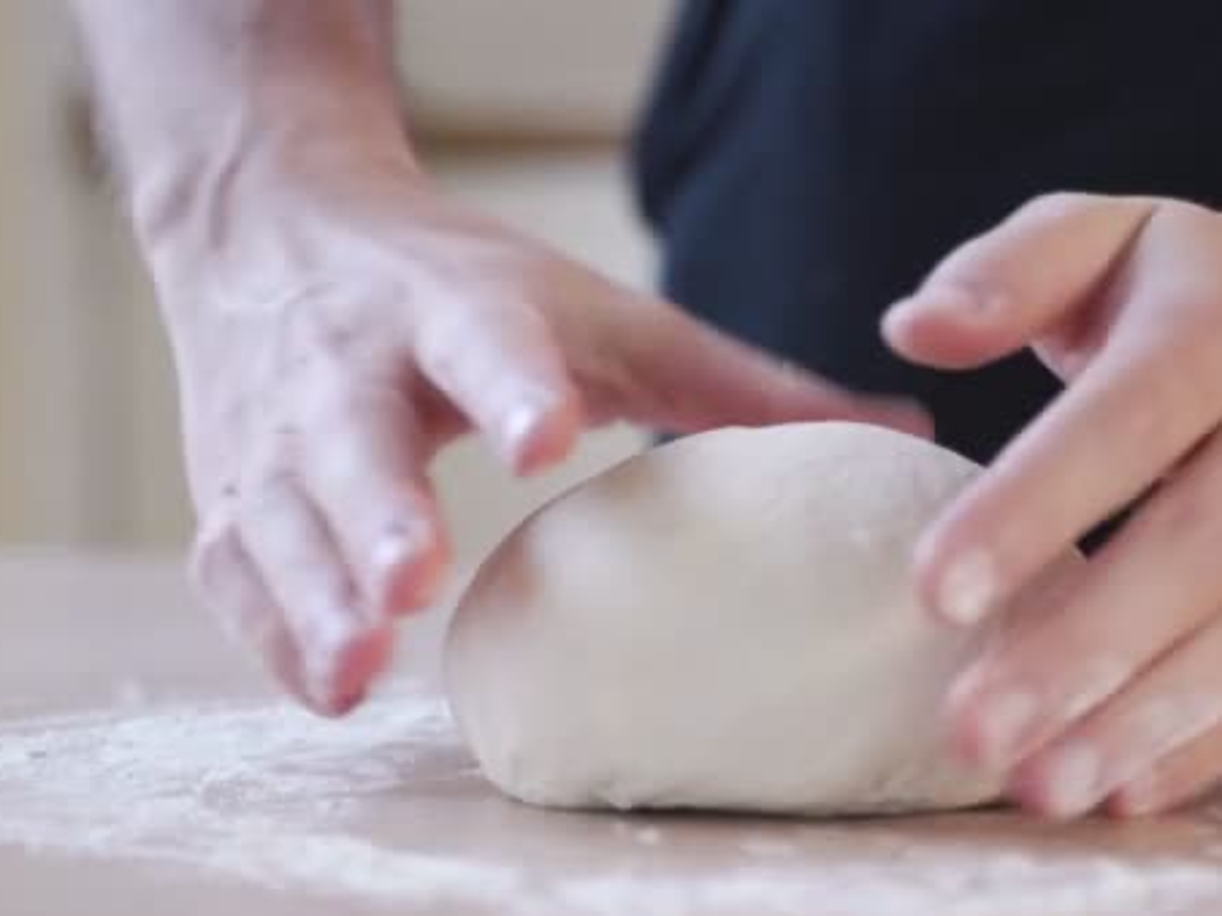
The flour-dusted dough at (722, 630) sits 37 inches from the camera.
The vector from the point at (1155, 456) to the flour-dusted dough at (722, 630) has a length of 5 inches.
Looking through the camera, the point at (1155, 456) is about 35 inches away.
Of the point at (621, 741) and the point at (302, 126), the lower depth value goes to the point at (621, 741).
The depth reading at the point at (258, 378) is 42 inches.
